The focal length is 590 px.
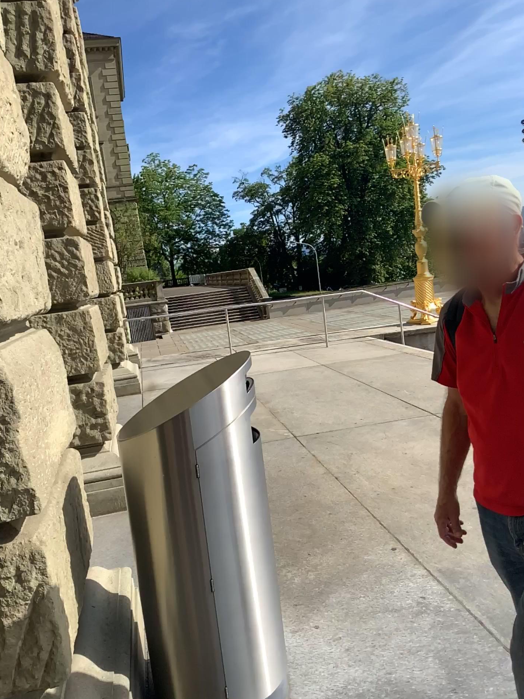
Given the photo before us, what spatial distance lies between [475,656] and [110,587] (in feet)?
4.80

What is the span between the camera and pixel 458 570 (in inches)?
113

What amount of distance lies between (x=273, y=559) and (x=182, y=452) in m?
1.54

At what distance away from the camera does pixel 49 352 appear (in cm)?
222

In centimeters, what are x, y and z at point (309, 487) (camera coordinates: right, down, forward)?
(33, 96, 410)

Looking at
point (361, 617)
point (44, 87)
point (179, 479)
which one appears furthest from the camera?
point (44, 87)

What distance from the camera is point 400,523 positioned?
11.3 feet

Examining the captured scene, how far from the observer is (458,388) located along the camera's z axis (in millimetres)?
1554

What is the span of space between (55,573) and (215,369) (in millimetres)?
831

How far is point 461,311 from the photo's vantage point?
1551 mm

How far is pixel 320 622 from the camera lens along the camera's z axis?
2.58 metres

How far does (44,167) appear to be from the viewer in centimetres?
393

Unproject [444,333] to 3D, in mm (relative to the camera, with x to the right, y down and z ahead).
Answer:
(497, -44, 1599)

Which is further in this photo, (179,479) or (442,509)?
(179,479)

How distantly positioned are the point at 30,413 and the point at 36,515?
1.04 feet

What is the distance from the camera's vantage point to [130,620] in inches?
87.9

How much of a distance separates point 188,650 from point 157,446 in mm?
697

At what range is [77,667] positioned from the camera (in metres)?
1.87

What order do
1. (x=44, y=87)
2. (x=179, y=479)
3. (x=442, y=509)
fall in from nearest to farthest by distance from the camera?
(x=442, y=509) < (x=179, y=479) < (x=44, y=87)

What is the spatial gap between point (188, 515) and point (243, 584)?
32 centimetres

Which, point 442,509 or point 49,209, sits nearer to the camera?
point 442,509

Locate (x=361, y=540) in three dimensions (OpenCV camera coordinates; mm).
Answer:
(554, 1059, 3278)
